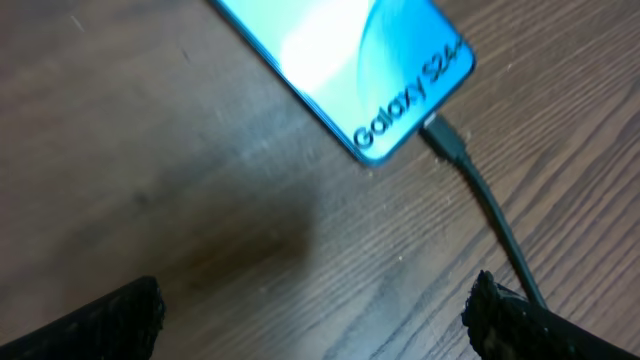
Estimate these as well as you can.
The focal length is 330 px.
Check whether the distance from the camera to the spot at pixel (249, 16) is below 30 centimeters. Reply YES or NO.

YES

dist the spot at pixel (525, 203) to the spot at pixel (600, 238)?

5.0 centimeters

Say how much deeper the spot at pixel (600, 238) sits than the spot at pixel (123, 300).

9.3 centimeters

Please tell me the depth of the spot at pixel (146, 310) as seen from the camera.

8.8 centimeters

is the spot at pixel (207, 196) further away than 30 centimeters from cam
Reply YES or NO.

NO

